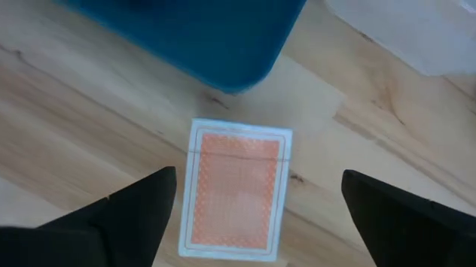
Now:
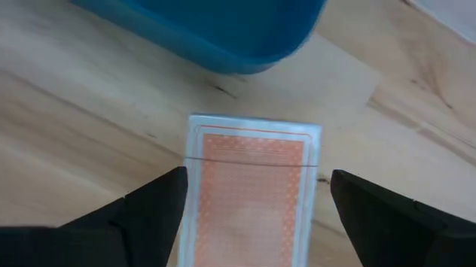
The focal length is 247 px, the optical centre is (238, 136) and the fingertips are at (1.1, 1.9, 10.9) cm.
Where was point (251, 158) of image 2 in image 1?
[238, 153]
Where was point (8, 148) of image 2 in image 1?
[53, 135]
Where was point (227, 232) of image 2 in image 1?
[218, 210]
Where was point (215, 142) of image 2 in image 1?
[211, 140]
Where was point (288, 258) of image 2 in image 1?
[265, 232]
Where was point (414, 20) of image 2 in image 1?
[373, 51]
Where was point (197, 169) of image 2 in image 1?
[196, 160]
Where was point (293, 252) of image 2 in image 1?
[269, 228]
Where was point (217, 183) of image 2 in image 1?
[211, 171]
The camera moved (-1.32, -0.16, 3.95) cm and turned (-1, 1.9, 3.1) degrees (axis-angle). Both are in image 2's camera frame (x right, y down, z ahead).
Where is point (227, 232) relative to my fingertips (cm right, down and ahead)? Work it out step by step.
Same point in image 1: (218, 210)
Lens distortion: small
Without the rotation = (218, 210) rotated by (1, -1.9, -3.1) degrees = (214, 207)
Disparity in y = 207 - 232 = -25 px
Pixels from centre = 207 - 136 = 71 px
Depth = (focal length * move down - pixels from centre * move ahead) / disparity = (247 * (-0.16) - 71 * 3.95) / (-25) = (-39.52 - 280.45) / (-25) = -319.97 / (-25) = 12.8 cm
Right of the camera = (x - centre x) * depth / focal length = (227 - 238) * 12.8 / 247 = -0.6 cm
Down from the camera = (y - centre y) * depth / focal length = (232 - 136) * 12.8 / 247 = 5.0 cm
From the fingertips = (right, down, depth) - fingertips = (-0.6, 5.0, 12.8) - (1.1, 1.9, 10.9) = (-1.7, 3.1, 1.9) cm
If I closed now, would that point be between the fingertips? no
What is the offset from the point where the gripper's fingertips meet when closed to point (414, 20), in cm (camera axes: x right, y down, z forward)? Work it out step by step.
Same point in image 1: (373, 51)
Lens distortion: small
Without the rotation = (373, 51) rotated by (1, -1.9, -3.1) degrees = (359, 41)
Disparity in x = 359 - 414 = -55 px
Pixels from centre = 359 - 238 = 121 px
Depth = (focal length * move right - pixels from centre * move ahead) / disparity = (247 * (-1.32) - 121 * 3.95) / (-55) = (-326.04 - 477.95) / (-55) = -803.99 / (-55) = 14.6 cm
Right of the camera: about 10.6 cm
Down from the camera: about -6.9 cm
From the fingertips = (right, down, depth) - fingertips = (10.6, -6.9, 14.6) - (1.1, 1.9, 10.9) = (9.5, -8.8, 3.7) cm
If I closed now, would that point be between the fingertips? no
